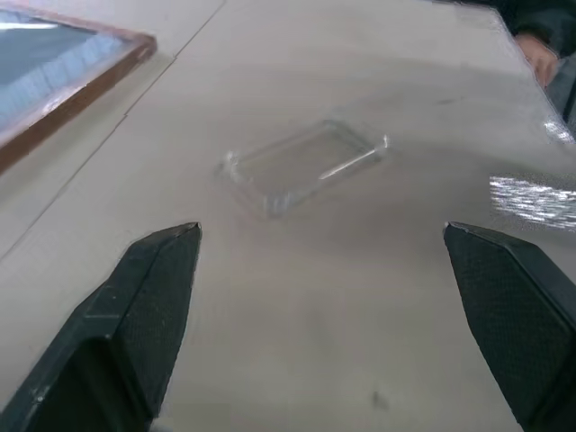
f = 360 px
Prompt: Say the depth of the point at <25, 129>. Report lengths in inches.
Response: The point at <25, 129> sits about 10 in away.

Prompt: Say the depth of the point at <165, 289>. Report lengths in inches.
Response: The point at <165, 289> sits about 3 in away.

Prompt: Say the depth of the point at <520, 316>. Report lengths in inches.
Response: The point at <520, 316> sits about 3 in away.

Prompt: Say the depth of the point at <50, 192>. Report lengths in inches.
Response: The point at <50, 192> sits about 9 in away.

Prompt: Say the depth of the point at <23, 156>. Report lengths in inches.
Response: The point at <23, 156> sits about 10 in away.

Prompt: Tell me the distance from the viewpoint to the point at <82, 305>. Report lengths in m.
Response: About 0.06 m from the camera.

